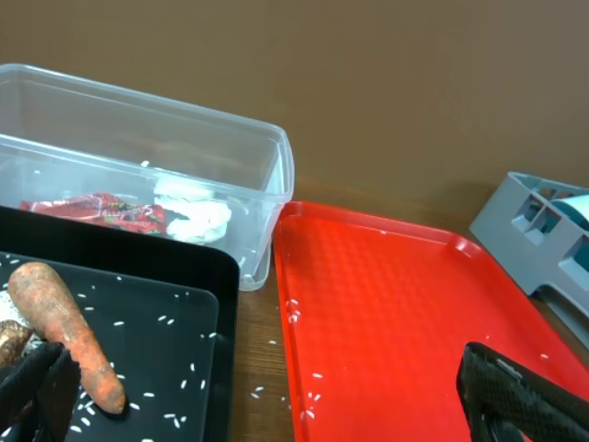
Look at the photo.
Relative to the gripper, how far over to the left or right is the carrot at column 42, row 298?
left: 15.2 cm
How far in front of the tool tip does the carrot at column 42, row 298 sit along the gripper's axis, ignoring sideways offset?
about 14.6 cm
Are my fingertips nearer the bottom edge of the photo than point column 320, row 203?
yes
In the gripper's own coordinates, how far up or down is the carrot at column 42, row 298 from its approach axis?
down: 9.1 cm
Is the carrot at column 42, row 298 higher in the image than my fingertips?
yes
